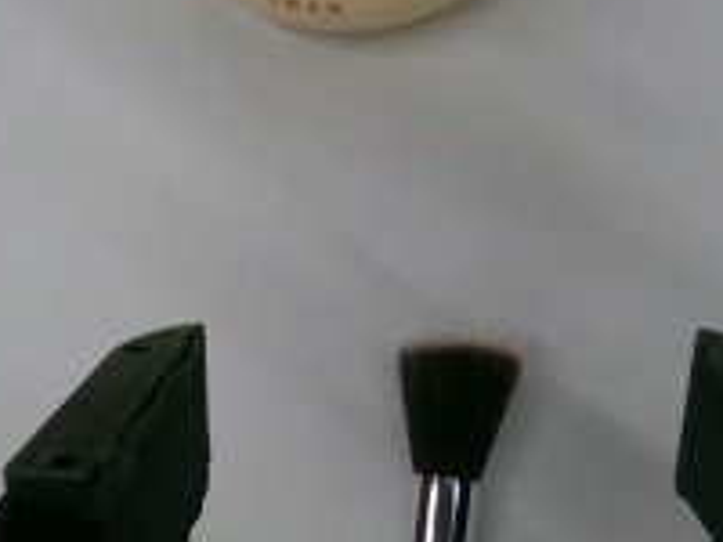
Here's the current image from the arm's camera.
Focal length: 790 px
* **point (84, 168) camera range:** 19.8 cm.
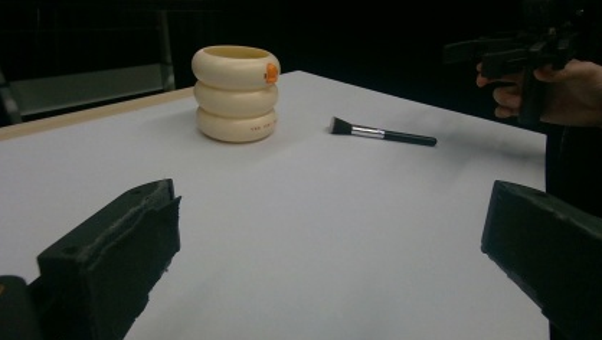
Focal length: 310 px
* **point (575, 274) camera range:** 6.7 cm.
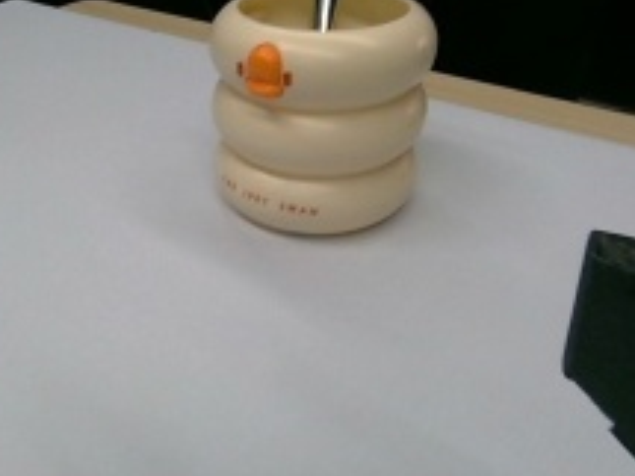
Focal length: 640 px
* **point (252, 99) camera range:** 27.4 cm.
